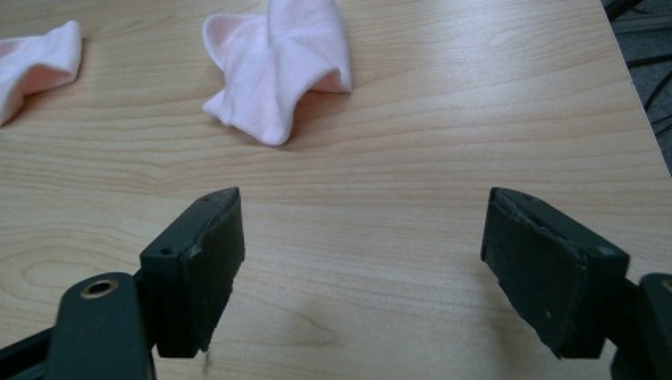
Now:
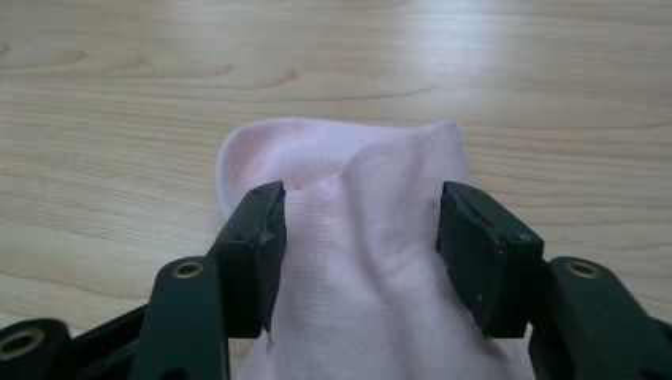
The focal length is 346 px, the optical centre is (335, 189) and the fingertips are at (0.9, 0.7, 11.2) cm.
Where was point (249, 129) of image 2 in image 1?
[221, 18]
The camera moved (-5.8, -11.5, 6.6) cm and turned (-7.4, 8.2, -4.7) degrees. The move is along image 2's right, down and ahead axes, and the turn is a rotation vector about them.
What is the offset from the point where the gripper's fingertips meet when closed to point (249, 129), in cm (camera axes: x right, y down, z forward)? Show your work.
Match in image 1: (221, 18)
Lens distortion: small
With the camera's turn undone = (221, 18) rotated by (7.4, -8.2, 4.7) degrees = (170, -67)
Disparity in y = -67 − 129 = -196 px
Pixels from centre = -67 − 189 = -256 px
Depth = (focal length × move down − pixels from centre × move ahead) / disparity = (346 × (-11.5) − (-256) × 6.6) / (-196) = (-3979 − (-1689.6)) / (-196) = -2289.4 / (-196) = 11.7 cm
Right of the camera = (x − centre x) × depth / focal length = (249 − 335) × 11.7 / 346 = -2.9 cm
Down from the camera = (y − centre y) × depth / focal length = (129 − 189) × 11.7 / 346 = -2.0 cm
Offset = (right, down, depth) − fingertips = (-2.9, -2.0, 11.7) − (0.9, 0.7, 11.2) = (-3.8, -2.7, 0.5) cm
Between the fingers? no
